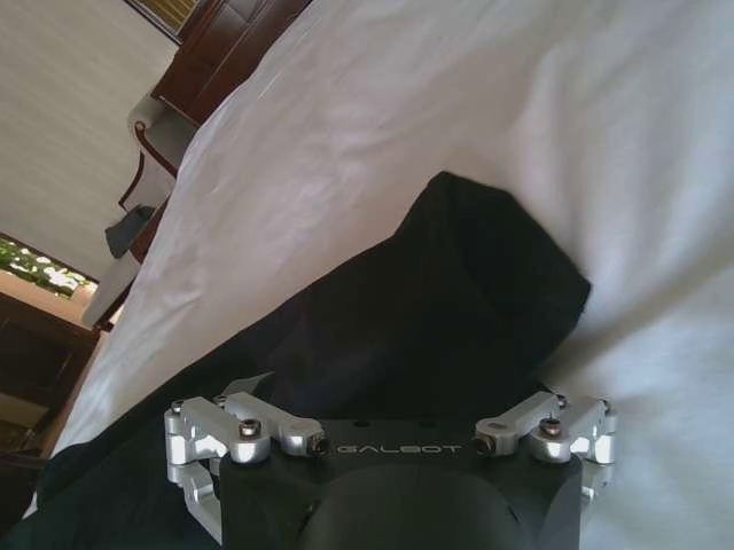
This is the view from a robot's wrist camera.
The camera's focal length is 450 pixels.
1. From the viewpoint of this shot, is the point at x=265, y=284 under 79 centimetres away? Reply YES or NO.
YES
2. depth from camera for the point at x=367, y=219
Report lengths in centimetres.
I'd estimate 36.9 centimetres.
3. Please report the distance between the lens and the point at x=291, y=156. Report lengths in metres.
Approximately 0.574 metres.
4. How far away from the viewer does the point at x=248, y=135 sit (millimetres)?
844 millimetres, roughly.
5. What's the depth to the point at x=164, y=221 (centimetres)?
112.5 centimetres from the camera.
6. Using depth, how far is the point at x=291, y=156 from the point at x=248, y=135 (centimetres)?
I get 31.7 centimetres.
